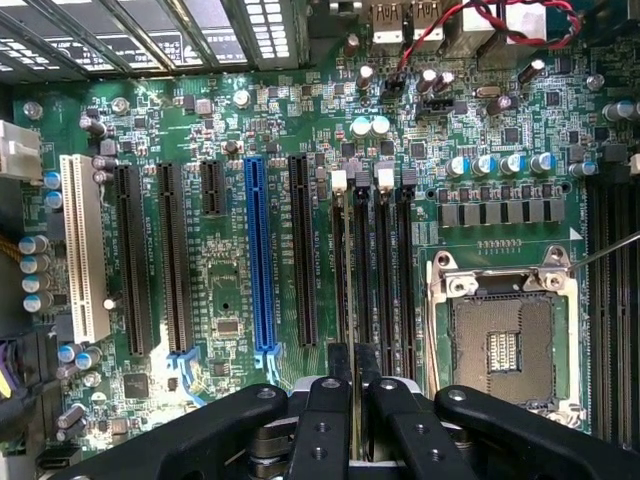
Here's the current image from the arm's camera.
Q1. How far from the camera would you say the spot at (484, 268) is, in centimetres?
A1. About 19.1 cm from the camera.

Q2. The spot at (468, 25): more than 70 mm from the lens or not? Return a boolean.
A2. true

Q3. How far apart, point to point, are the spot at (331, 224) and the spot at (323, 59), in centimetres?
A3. They're about 7.8 cm apart.

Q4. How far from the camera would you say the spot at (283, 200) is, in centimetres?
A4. Estimated at 18.9 cm.

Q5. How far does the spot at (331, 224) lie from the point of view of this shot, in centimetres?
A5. It's roughly 19.0 cm from the lens.

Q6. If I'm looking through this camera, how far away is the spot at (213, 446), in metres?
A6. Approximately 0.085 m.

